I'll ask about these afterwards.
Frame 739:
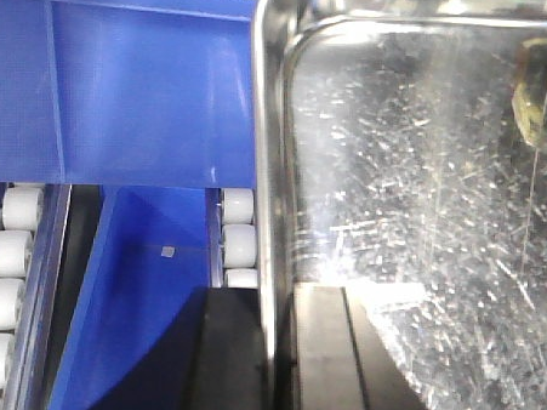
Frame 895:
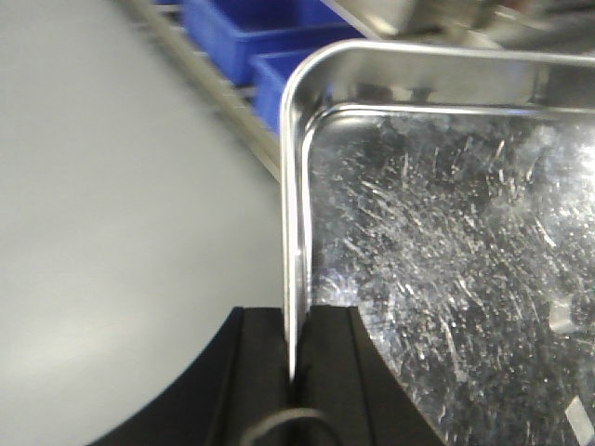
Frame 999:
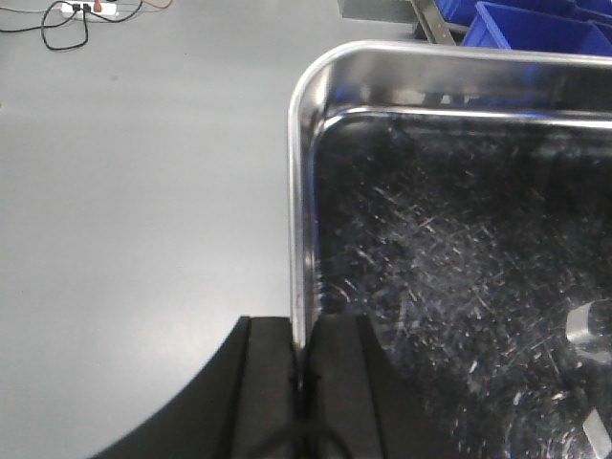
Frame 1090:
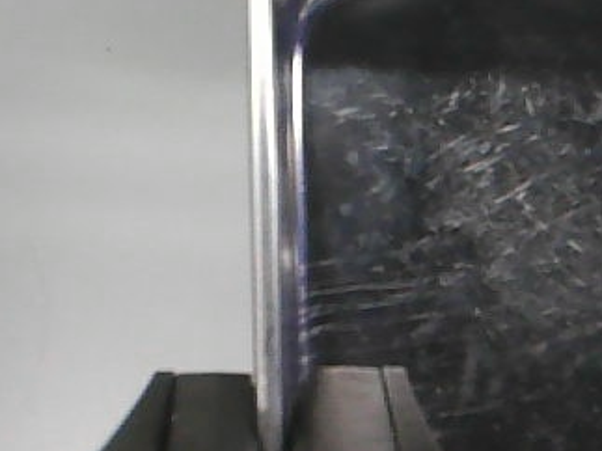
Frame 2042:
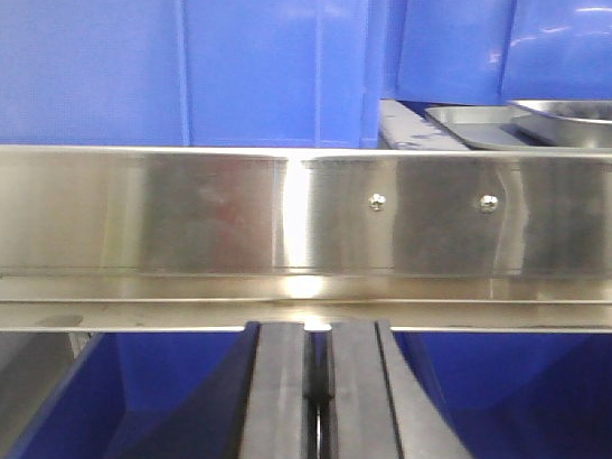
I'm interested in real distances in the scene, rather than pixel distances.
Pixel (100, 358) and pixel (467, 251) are 71.5 cm apart.
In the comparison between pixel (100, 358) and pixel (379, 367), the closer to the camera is pixel (379, 367).
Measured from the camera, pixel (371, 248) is 28.1 cm away.
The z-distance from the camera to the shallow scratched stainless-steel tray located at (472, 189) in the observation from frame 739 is 15.7 cm.
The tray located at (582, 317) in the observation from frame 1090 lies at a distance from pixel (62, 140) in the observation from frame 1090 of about 140.5 cm.
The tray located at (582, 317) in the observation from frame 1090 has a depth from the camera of 17.4 cm.
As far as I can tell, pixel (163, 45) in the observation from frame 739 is 30.9 cm from the camera.
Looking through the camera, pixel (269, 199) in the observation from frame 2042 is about 27.4 cm away.
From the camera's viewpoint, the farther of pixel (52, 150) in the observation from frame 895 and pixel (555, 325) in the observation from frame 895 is pixel (52, 150) in the observation from frame 895.
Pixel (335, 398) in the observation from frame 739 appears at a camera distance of 8.5 cm.
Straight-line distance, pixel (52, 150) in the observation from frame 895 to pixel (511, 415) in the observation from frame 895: 120.5 cm.
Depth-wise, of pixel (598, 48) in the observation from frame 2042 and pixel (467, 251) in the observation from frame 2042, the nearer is pixel (467, 251) in the observation from frame 2042.
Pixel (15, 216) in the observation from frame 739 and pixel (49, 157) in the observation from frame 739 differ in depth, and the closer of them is pixel (49, 157) in the observation from frame 739.
